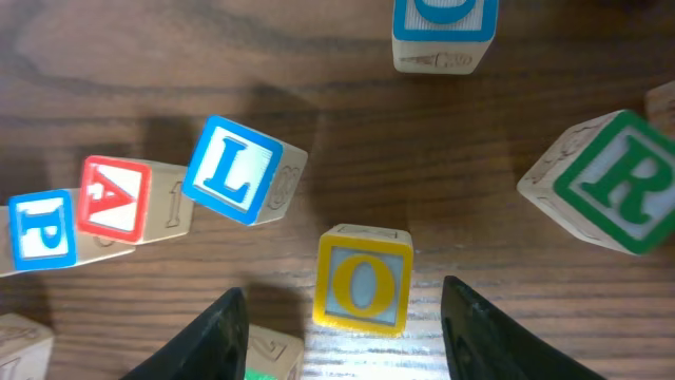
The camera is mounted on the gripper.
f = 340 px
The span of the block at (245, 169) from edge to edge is 40 millimeters.
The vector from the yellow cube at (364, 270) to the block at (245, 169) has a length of 51 millimeters.
